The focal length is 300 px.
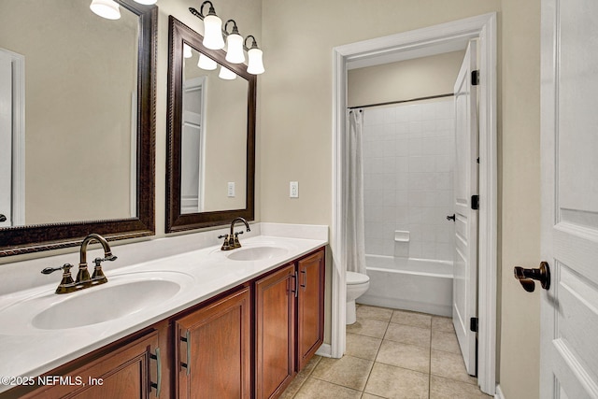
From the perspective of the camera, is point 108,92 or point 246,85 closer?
point 108,92

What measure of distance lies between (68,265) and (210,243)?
880 millimetres

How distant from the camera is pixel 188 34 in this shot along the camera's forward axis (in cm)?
167

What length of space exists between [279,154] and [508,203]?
144 cm

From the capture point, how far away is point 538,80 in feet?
3.81

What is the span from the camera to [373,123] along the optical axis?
11.7 feet

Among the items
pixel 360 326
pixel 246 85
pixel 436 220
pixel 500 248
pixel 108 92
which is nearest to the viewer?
pixel 108 92

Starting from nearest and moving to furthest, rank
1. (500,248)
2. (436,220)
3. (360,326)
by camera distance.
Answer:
1. (500,248)
2. (360,326)
3. (436,220)

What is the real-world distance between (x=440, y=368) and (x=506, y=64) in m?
1.81

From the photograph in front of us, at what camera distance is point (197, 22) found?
176cm

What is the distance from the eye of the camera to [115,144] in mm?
1328

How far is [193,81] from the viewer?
1733 millimetres

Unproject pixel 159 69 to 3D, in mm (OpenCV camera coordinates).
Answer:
(-693, -644, 1511)

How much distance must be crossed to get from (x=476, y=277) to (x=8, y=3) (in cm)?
247

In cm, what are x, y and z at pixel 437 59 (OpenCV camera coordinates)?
(140, -142, 308)

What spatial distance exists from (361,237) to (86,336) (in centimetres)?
247

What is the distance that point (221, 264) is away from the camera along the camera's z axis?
1.40m

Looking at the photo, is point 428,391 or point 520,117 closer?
point 520,117

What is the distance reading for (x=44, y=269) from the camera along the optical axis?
3.43ft

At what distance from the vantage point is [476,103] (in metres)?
1.84

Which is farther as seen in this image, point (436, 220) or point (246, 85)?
point (436, 220)

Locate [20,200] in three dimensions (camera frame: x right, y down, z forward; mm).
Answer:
(-950, 3, 1037)

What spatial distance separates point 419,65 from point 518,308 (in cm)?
261
